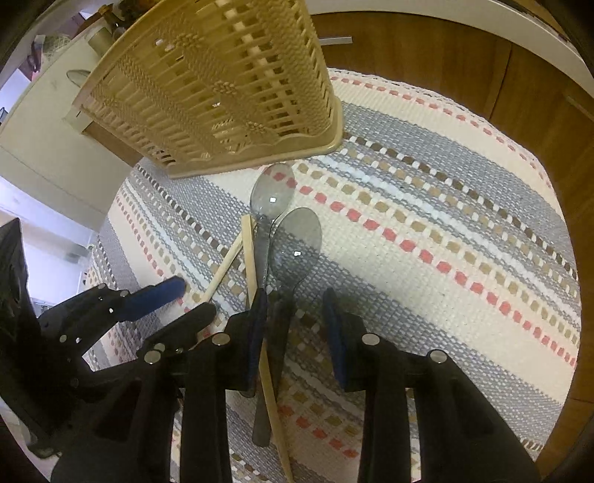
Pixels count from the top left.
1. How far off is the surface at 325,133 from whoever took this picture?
146 mm
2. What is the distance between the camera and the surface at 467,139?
126 mm
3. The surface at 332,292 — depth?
119 mm
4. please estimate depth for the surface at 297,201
156 mm
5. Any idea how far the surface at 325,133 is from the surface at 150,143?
149 mm
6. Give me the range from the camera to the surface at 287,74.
98 mm
